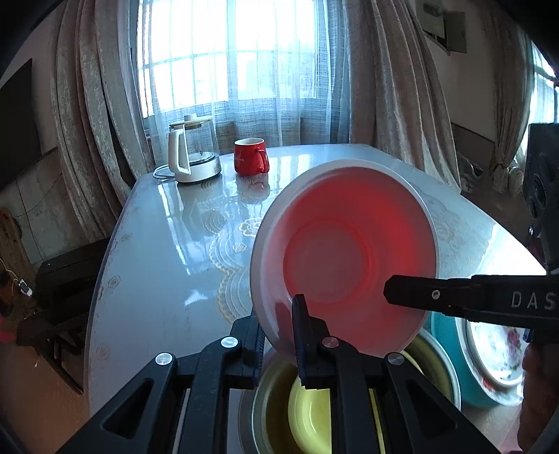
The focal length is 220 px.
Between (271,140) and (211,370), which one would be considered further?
(271,140)

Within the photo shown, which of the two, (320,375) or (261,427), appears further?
(261,427)

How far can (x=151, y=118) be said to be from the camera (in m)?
0.696

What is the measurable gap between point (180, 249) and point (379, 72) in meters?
1.148

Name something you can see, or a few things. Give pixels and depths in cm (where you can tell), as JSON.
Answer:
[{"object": "red mug", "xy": [250, 161], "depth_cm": 50.3}, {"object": "kettle", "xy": [190, 158]}, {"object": "table", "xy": [167, 279], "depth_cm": 27.0}]

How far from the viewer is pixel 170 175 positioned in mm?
555

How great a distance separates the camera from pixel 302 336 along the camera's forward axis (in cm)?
8.2

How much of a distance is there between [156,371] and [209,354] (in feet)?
0.070

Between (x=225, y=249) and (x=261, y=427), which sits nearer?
(x=261, y=427)

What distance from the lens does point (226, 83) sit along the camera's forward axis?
2.824 ft

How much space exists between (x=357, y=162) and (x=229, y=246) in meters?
0.256

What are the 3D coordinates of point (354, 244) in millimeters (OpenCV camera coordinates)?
(54, 1, 144)

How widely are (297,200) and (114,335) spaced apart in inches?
10.64

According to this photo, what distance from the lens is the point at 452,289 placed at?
81mm

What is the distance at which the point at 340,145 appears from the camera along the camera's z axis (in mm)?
825

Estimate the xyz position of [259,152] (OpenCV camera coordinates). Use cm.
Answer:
(-4.4, -22.6, 49.4)

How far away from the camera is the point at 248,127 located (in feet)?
2.995

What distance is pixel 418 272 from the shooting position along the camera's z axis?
0.119 meters
